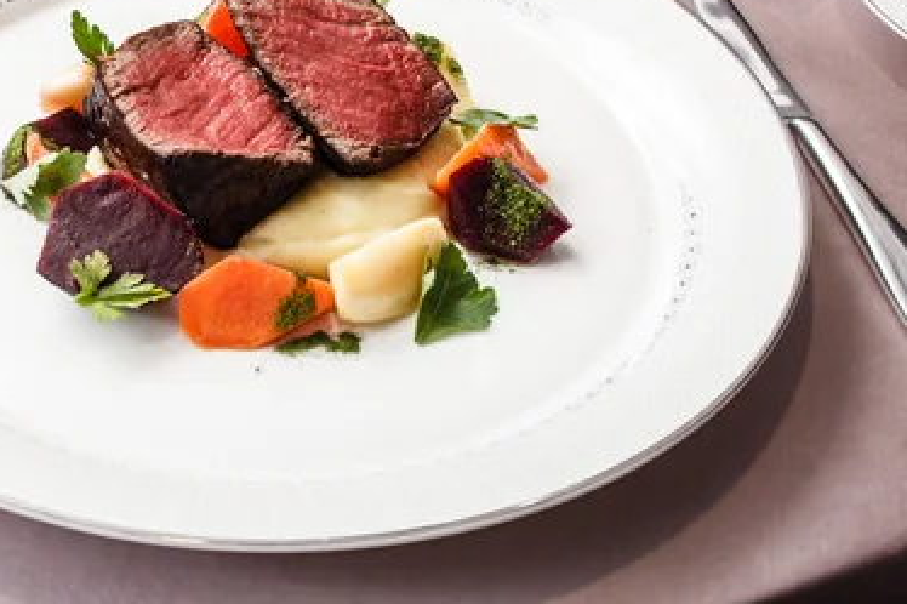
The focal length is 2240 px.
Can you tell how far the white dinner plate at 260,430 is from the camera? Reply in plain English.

Close to 22.9 inches.

